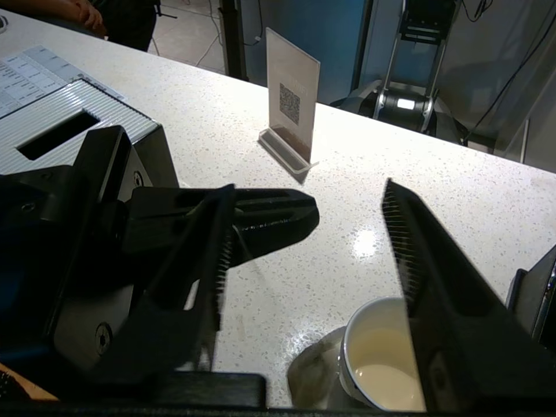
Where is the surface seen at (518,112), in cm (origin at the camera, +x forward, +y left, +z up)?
(141.4, -92.5, 36.9)

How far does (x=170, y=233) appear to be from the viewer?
137 millimetres

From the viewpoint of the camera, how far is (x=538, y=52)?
136.0 centimetres

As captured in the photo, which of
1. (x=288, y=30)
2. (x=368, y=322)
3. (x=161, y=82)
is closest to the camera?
(x=368, y=322)

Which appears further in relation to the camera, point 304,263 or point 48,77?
point 48,77

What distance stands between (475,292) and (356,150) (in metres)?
0.490

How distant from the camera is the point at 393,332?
1.025 ft

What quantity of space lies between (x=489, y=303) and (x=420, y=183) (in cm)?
46.0

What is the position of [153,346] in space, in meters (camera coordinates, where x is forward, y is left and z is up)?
(0.067, 0.023, -0.025)

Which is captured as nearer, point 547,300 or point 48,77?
point 547,300

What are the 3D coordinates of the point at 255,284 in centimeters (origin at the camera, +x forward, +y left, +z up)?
(41.6, 2.6, -8.4)

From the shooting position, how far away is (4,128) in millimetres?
346

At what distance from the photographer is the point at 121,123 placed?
350 mm

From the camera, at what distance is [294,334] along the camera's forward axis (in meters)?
0.380

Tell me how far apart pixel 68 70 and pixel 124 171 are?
66.4 cm

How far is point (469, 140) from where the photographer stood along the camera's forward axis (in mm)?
1686

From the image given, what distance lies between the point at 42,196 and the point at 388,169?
465 mm

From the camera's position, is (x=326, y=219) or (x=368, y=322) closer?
(x=368, y=322)

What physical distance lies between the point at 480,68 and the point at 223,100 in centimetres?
135.0

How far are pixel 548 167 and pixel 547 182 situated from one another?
0.461 m

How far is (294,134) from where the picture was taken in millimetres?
513

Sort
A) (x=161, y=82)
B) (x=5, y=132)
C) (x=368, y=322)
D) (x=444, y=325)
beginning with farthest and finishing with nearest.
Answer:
1. (x=161, y=82)
2. (x=5, y=132)
3. (x=368, y=322)
4. (x=444, y=325)

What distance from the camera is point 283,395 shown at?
344 mm
